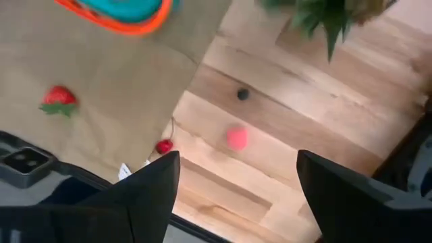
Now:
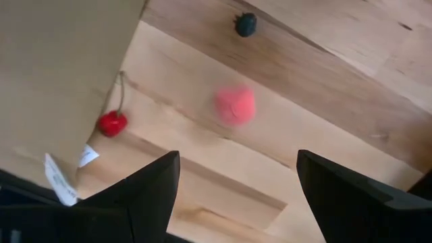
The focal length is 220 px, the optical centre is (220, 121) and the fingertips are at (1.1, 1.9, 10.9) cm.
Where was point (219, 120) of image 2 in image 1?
[228, 146]
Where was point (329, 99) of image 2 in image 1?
[294, 135]
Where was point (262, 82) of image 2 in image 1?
[253, 125]
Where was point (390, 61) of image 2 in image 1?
[327, 114]
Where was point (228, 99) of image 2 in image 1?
[234, 134]
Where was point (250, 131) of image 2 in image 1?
[246, 153]
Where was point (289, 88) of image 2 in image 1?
[270, 128]
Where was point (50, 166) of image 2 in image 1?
[124, 171]
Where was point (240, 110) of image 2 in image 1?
[241, 140]
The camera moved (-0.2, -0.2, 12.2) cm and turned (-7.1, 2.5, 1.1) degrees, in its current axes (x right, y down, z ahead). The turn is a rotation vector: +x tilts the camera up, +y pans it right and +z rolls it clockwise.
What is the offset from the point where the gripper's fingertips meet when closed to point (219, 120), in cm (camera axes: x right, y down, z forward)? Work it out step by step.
Match in image 1: (228, 146)
Lens distortion: small
Corrected for the turn = (228, 146) rotated by (7.1, -2.5, -1.1) degrees = (219, 119)
Disparity in y = 119 − 120 = -1 px, too small to triangulate
Depth by eye ≈ 18.2 cm
Right of the camera = (x − centre x) × depth ÷ focal length = (219 − 220) × 18.2 ÷ 220 = -0.1 cm
Down from the camera = (y − centre y) × depth ÷ focal length = (120 − 121) × 18.2 ÷ 220 = -0.1 cm
From the fingertips = (right, down, depth) − fingertips = (-0.1, -0.1, 18.2) − (1.1, 1.9, 10.9) = (-1.2, -2.0, 7.3) cm
Between the fingers? no
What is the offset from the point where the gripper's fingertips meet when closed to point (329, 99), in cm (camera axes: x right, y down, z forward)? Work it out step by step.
Match in image 1: (294, 135)
Lens distortion: small
Corrected for the turn = (294, 135) rotated by (7.1, -2.5, -1.1) degrees = (283, 106)
Disparity in x = 283 − 329 = -46 px
Pixels from centre = 283 − 220 = 63 px
Depth = (focal length × move right − pixels from centre × move ahead) ÷ disparity = (220 × (-0.2) − 63 × 12.2) ÷ (-46) = (-44 − 768.6) ÷ (-46) = -812.6 ÷ (-46) = 17.7 cm
Right of the camera = (x − centre x) × depth ÷ focal length = (329 − 220) × 17.7 ÷ 220 = 8.8 cm
Down from the camera = (y − centre y) × depth ÷ focal length = (99 − 121) × 17.7 ÷ 220 = -1.8 cm
From the fingertips = (right, down, depth) − fingertips = (8.8, -1.8, 17.7) − (1.1, 1.9, 10.9) = (7.7, -3.7, 6.8) cm
Between the fingers? no
